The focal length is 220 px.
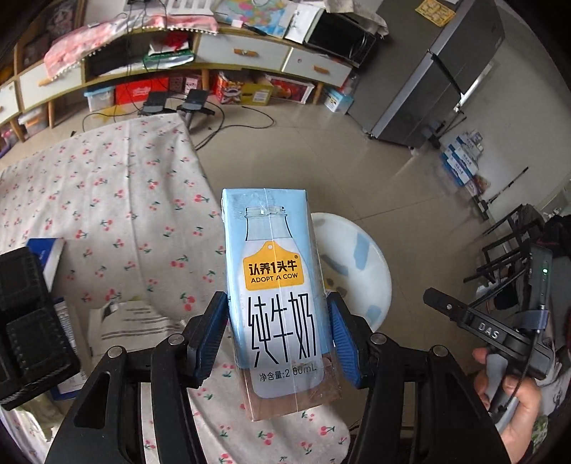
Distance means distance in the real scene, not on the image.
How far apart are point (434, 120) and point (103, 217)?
227.3 cm

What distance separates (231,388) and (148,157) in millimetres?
297

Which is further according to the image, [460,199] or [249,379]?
[460,199]

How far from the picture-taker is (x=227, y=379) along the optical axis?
0.164 meters

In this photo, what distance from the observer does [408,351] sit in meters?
0.068

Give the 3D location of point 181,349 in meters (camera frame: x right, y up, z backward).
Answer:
(-0.037, -0.041, -0.069)

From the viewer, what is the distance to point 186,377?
61mm

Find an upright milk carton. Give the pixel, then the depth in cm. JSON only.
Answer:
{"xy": [272, 286], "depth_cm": 9.5}

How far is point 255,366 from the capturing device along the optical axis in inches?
3.46

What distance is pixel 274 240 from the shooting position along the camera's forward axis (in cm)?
10.1

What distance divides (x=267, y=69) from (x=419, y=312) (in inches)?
55.28

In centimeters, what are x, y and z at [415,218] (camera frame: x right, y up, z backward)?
(77.9, 12.7, -107.2)

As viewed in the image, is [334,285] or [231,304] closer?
[231,304]

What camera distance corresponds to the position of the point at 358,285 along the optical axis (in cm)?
36.4

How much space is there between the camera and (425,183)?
4.686 ft

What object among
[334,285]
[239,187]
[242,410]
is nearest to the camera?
[242,410]

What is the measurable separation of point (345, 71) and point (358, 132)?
1.513ft

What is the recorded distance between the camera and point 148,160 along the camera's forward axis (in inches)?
9.70
